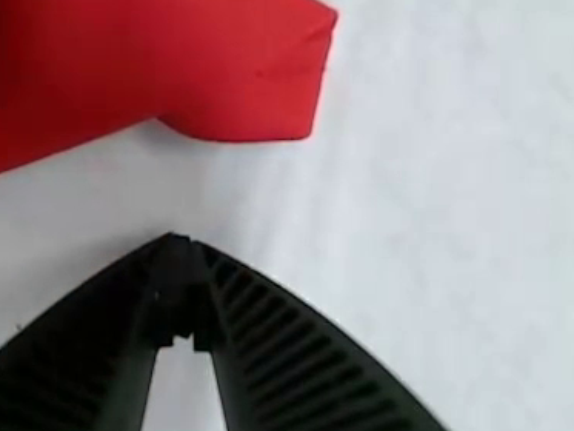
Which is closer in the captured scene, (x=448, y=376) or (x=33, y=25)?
(x=33, y=25)

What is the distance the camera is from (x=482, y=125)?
4.93 inches

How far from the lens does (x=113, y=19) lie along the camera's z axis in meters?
0.11

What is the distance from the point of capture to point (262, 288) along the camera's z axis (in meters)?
0.12

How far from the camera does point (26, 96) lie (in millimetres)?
114

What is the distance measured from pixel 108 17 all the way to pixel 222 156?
34 millimetres

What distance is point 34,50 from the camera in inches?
4.30

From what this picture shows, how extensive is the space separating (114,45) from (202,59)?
15mm

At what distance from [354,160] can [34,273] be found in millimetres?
67

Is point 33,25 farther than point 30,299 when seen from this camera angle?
No

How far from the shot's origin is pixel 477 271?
133 millimetres

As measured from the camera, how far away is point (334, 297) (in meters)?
0.14

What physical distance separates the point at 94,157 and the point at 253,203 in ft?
0.11

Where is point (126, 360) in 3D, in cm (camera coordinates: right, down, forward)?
(-2.2, 2.0, 9.7)

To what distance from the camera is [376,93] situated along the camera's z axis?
12.4 centimetres

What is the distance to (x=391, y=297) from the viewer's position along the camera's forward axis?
134 millimetres

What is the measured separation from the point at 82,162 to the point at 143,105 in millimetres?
21

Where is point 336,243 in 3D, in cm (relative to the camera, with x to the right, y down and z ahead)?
(0.9, 0.5, 13.2)

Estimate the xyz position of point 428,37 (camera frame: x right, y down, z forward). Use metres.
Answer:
(0.025, -0.031, 0.121)
